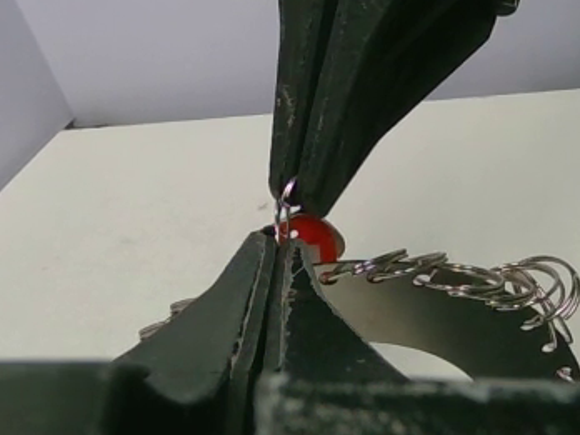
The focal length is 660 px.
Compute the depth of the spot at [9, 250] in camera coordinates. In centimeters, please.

approx. 71.7 cm

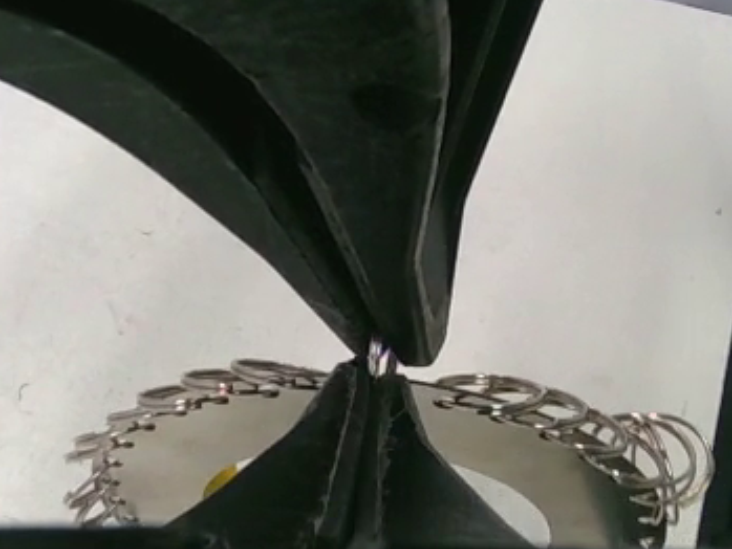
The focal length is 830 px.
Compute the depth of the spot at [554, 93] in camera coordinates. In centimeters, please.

approx. 52.9 cm

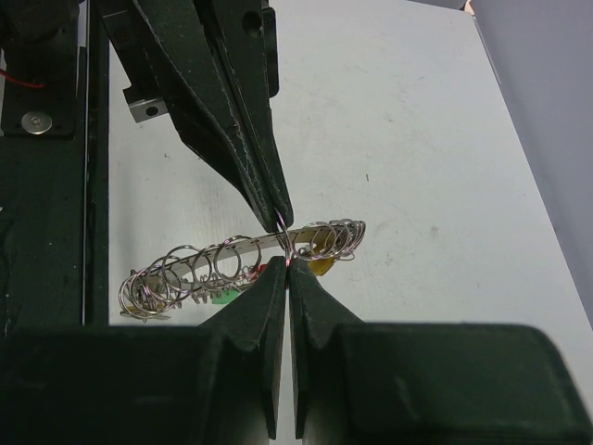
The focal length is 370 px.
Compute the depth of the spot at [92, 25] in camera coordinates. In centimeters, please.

approx. 48.2 cm

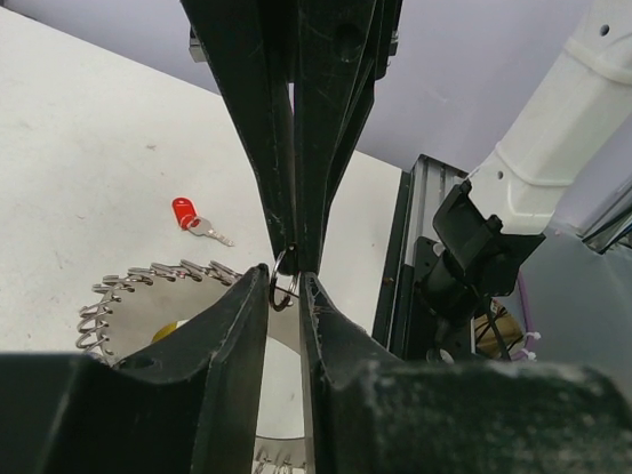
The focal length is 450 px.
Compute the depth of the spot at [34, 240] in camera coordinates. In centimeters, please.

approx. 40.3 cm

